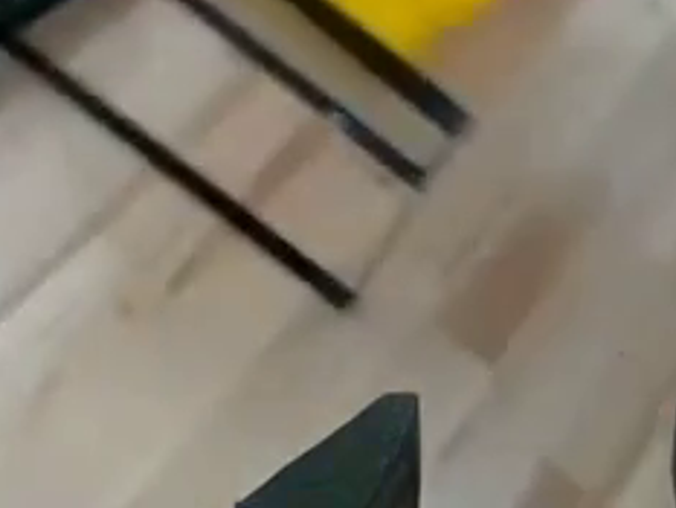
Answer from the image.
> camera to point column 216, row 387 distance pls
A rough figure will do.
42cm
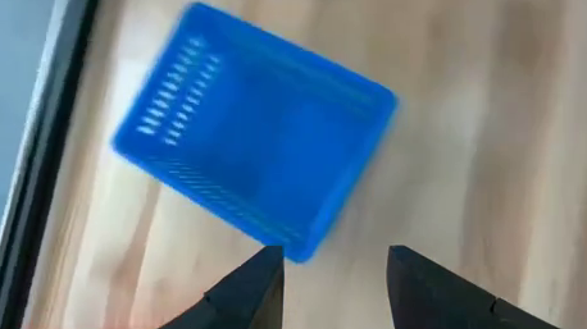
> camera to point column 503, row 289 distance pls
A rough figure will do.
26cm
